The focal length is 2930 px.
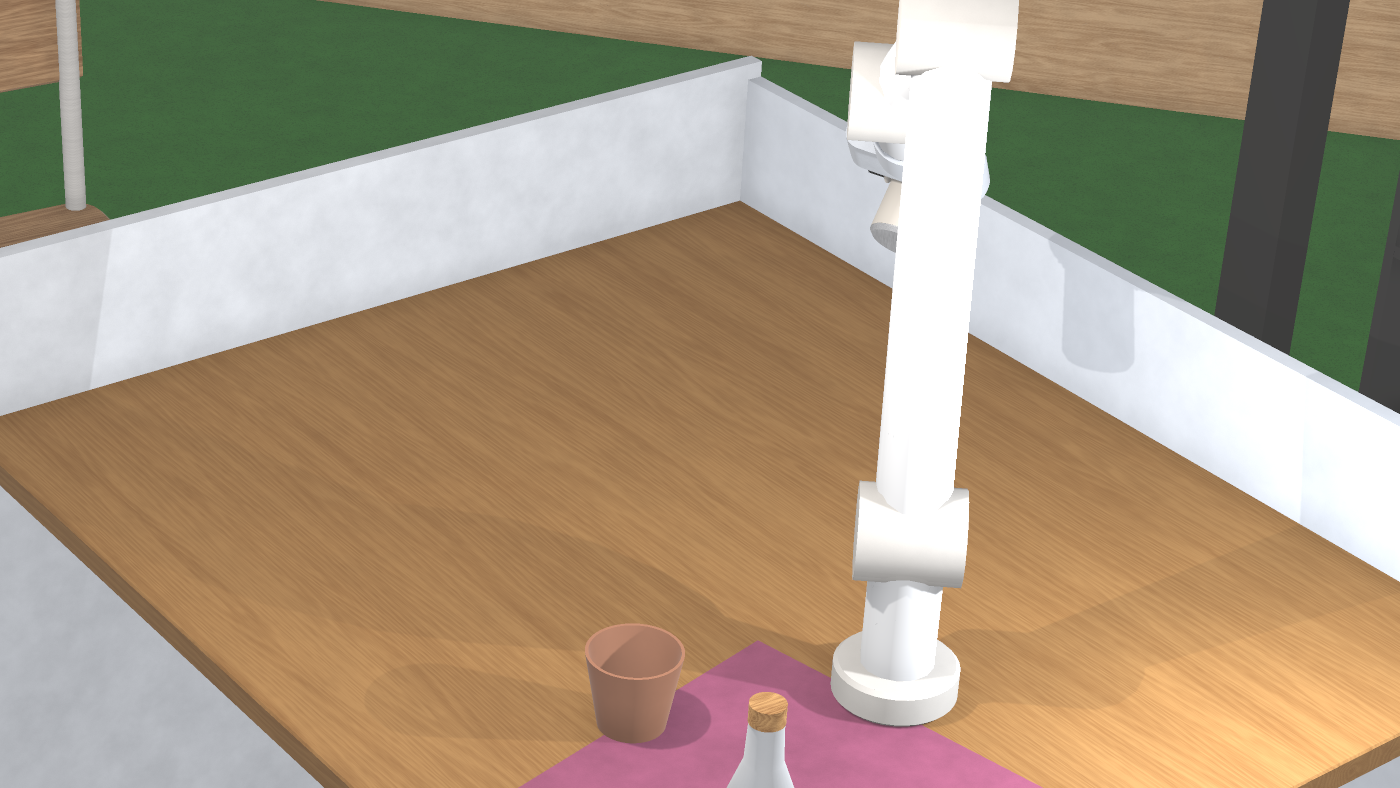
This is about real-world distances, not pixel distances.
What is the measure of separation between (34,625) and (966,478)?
3.344ft

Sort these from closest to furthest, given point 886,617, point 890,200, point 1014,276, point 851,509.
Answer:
1. point 886,617
2. point 890,200
3. point 851,509
4. point 1014,276

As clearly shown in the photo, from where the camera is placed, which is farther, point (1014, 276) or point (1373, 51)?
point (1373, 51)

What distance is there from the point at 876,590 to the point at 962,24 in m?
0.516

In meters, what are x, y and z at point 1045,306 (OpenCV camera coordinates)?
(0.377, -0.095, 3.197)

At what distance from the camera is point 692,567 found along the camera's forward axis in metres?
2.845

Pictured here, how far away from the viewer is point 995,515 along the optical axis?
116.60 inches

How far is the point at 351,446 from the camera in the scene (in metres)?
3.013

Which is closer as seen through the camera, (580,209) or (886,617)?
(886,617)

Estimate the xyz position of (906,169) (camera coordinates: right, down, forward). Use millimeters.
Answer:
(175, -190, 2486)

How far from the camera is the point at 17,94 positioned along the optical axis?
217.57 inches

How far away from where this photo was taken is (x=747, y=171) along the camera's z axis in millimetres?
3558

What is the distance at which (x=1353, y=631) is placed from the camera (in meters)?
2.808

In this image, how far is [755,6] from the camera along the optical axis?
19.145 feet

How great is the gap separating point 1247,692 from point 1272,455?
35.8cm

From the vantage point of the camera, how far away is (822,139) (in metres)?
3.426

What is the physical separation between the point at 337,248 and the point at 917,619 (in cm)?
92.9

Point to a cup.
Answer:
(633,679)
